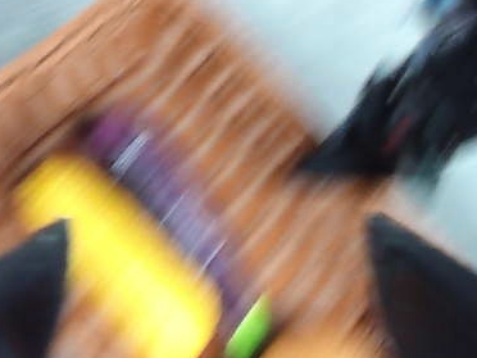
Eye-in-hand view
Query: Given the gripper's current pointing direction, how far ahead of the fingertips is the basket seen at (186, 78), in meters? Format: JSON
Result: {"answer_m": 0.367}
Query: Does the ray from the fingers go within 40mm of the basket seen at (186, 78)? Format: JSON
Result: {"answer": false}
